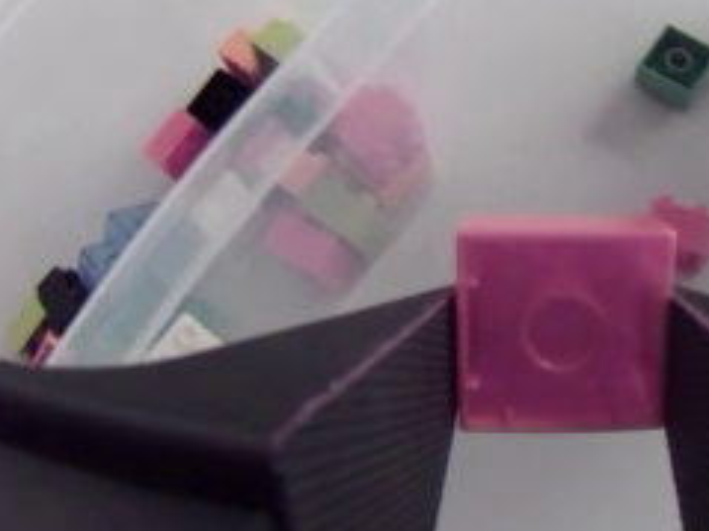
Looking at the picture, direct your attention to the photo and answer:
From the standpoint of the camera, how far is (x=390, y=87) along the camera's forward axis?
225 millimetres

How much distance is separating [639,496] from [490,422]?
0.678ft

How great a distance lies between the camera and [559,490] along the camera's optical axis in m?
0.28

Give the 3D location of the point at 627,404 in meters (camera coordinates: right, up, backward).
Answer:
(0.039, -0.022, -0.093)

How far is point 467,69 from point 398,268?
4.43 inches

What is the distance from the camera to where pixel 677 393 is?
0.09 meters

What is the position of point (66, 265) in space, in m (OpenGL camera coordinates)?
(-0.163, -0.007, -0.356)

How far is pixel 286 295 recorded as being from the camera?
263 millimetres

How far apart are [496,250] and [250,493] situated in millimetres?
57

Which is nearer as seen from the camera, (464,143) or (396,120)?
(396,120)

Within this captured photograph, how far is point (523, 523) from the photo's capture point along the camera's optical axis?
0.908 ft

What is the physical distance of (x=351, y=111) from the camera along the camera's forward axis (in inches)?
8.28

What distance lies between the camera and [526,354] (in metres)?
0.10

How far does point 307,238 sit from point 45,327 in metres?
0.18

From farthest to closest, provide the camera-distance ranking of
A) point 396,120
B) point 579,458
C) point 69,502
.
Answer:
point 579,458
point 396,120
point 69,502

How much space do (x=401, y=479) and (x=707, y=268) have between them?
10.06 inches

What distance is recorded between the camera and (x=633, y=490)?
0.873 feet

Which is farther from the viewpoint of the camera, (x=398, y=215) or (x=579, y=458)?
(x=398, y=215)

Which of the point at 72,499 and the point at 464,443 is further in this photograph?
the point at 464,443

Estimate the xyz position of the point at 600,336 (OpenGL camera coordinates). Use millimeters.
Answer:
(35, -11, -92)

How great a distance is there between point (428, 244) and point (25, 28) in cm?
21.5

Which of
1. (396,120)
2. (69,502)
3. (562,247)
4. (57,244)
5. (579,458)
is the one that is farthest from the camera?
(57,244)

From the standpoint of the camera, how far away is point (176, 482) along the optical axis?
4.9 centimetres
